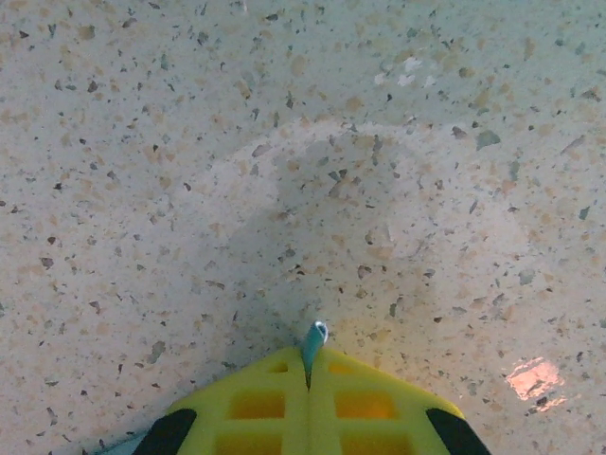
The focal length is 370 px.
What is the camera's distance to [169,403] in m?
0.102

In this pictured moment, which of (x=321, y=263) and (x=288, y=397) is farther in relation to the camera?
(x=321, y=263)

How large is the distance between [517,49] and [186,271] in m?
0.096

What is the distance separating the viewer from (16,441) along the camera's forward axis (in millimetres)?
108

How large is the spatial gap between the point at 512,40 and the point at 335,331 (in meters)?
0.081

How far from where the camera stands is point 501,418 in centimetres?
9.6

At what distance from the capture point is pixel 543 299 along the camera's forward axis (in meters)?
0.091

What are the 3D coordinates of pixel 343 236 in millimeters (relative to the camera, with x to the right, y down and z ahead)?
(10, 1, 93)

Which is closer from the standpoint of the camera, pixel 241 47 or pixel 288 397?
pixel 288 397

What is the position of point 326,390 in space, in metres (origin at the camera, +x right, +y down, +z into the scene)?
(0.004, 0.030, 0.070)

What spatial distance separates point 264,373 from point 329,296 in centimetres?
2.7

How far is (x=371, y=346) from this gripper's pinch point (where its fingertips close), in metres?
0.017

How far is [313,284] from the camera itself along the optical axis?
0.312ft

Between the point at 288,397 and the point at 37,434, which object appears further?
the point at 37,434

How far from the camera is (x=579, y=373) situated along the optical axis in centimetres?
9.3

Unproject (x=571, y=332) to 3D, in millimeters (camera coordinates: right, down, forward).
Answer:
(67, 25, 92)

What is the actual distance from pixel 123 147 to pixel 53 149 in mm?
19

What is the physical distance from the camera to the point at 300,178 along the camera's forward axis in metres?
0.092

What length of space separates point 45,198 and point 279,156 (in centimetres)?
6.3

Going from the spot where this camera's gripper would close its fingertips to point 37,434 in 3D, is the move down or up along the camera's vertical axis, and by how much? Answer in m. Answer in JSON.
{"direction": "down", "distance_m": 0.024}

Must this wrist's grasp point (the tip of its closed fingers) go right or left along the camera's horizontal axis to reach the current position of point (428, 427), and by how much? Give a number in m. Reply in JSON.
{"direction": "right", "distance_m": 0.018}

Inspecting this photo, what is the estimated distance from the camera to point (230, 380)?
0.242 ft

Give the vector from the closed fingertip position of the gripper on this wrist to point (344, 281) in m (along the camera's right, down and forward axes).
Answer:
(0.009, -0.022, 0.001)

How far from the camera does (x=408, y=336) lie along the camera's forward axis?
0.095m
